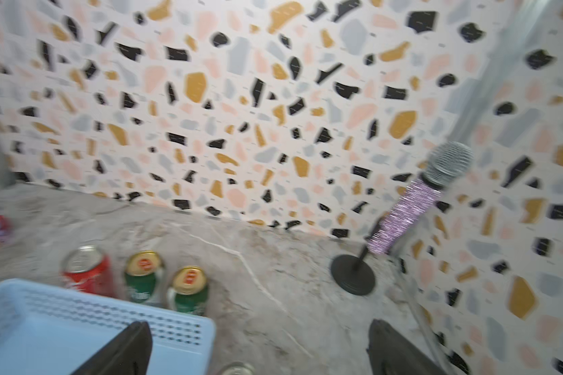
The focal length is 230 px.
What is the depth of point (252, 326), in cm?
43.3
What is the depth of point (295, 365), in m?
0.390
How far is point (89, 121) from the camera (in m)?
0.596
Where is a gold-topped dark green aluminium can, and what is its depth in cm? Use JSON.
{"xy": [188, 290], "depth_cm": 34.8}
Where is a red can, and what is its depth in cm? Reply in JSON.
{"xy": [86, 274], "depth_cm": 35.2}
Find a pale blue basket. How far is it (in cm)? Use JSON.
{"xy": [19, 339], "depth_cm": 35.9}
